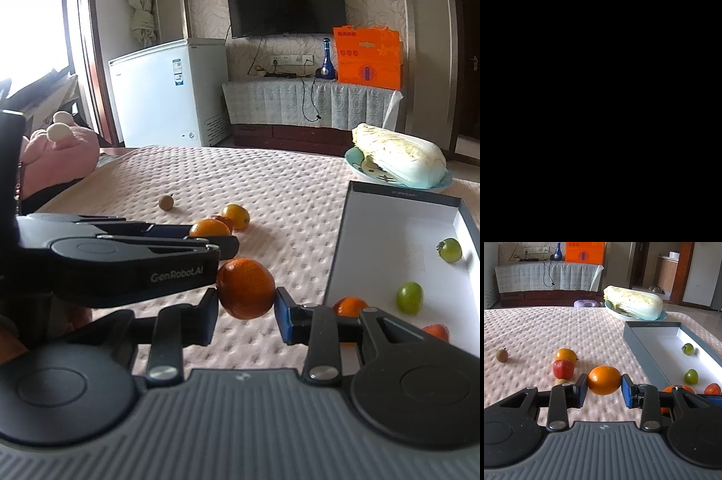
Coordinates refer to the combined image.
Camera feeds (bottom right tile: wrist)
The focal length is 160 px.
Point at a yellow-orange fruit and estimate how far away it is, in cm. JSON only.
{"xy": [564, 353], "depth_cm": 26.2}
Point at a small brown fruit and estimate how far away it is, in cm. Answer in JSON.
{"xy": [502, 355], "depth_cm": 25.0}
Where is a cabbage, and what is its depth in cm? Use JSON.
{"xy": [632, 305], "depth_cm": 46.3}
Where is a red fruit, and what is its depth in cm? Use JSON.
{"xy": [563, 369], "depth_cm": 23.0}
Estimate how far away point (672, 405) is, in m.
0.091
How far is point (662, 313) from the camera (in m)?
0.492
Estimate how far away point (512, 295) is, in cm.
155.4
